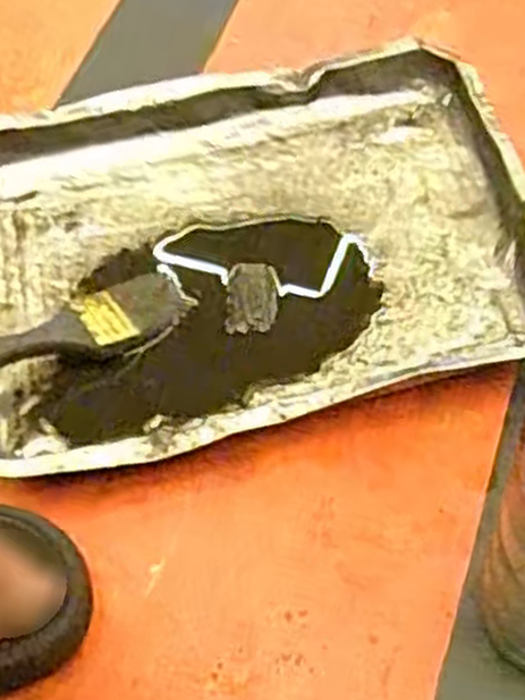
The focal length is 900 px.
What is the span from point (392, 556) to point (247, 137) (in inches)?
13.67

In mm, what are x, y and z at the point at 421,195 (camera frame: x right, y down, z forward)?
(115, -107, 662)

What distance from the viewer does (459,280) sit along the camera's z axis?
613 millimetres

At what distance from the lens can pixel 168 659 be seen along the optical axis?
1.617 ft

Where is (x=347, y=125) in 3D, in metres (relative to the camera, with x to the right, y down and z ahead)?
(0.066, -0.162, 0.705)

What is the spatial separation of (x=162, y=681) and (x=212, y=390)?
20.6 cm

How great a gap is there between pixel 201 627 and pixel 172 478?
0.321 feet

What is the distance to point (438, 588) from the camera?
0.49 m

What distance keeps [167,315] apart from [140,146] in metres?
0.15

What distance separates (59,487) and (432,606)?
237 mm

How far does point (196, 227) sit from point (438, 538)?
30.0 cm

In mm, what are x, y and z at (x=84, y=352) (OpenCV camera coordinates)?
(-113, 5, 599)

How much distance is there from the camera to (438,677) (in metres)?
0.46

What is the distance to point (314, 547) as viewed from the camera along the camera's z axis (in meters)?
0.52

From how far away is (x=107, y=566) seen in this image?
0.52m

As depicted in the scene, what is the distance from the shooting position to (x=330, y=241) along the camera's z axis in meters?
0.66

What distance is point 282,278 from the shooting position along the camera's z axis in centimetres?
65.3

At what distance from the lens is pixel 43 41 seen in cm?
83.3
